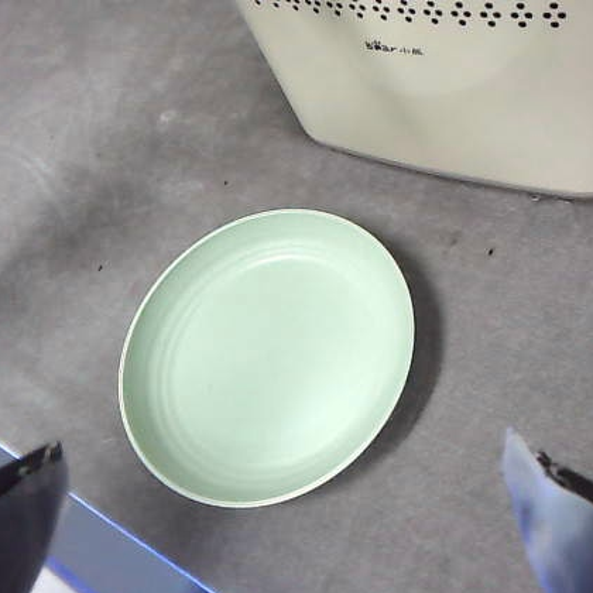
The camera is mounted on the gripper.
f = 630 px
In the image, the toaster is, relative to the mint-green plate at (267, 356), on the right.
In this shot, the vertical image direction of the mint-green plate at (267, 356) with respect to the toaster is down.
